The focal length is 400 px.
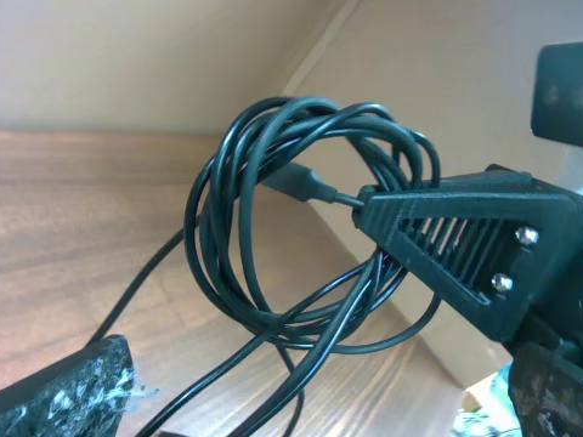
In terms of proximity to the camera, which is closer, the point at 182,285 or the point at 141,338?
the point at 141,338

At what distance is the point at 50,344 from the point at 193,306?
180mm

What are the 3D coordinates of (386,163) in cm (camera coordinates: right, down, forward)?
(3.7, -2.2, 15.1)

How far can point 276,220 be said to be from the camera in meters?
0.844

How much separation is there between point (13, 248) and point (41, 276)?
0.047 meters

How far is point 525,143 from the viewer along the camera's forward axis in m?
0.689

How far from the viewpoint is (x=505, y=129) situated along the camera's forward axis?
0.704 m

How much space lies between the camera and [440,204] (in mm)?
147

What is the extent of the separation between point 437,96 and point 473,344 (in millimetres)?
525

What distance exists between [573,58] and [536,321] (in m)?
0.109

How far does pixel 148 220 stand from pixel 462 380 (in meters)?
0.719

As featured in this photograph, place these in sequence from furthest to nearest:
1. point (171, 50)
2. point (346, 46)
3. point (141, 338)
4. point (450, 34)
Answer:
1. point (346, 46)
2. point (450, 34)
3. point (171, 50)
4. point (141, 338)

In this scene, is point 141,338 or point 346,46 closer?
point 141,338

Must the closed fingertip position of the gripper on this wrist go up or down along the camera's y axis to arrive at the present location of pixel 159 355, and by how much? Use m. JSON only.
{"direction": "down", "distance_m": 0.134}

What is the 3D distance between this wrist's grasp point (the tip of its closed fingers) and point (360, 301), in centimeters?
6.3

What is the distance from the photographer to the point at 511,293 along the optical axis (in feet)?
0.491

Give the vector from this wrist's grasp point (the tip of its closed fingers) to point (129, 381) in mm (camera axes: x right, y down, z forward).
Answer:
(-47, 6, 4)

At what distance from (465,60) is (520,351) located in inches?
30.44

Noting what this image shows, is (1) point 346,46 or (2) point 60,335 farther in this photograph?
(1) point 346,46

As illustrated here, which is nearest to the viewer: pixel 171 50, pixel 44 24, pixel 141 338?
pixel 141 338

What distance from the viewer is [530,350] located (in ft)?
0.275

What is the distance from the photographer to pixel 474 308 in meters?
0.154

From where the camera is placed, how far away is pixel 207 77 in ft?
2.573

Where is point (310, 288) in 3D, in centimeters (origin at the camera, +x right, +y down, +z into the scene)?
(3.8, 13.4, 75.5)

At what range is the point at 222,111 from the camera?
89.4 centimetres

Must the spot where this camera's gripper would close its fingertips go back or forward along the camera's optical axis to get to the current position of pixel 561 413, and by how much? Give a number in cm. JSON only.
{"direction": "back", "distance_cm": 2.3}

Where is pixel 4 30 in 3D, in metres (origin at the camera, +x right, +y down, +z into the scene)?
(-0.353, -0.232, 0.516)
